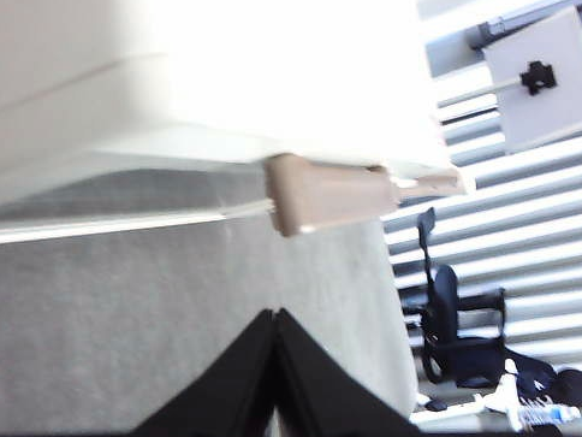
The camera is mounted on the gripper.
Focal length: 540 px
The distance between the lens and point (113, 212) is 14.7 in.
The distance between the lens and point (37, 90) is 4.4 in.
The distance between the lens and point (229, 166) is 7.3 in.
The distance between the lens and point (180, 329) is 16.3 in.
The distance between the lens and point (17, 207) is 12.0 in.
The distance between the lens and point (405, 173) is 13.5 in.
